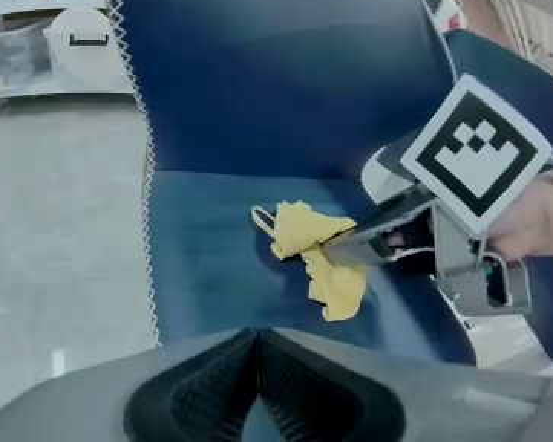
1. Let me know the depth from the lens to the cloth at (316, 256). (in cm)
Estimated at 23.2 cm.
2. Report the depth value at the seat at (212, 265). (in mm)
205 mm.
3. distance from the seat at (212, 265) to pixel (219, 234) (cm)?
The distance is about 3.6 cm.
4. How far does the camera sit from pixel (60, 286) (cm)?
About 46.3 cm from the camera.
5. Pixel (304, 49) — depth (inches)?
About 8.2 in.
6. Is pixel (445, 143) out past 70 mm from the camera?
Yep.
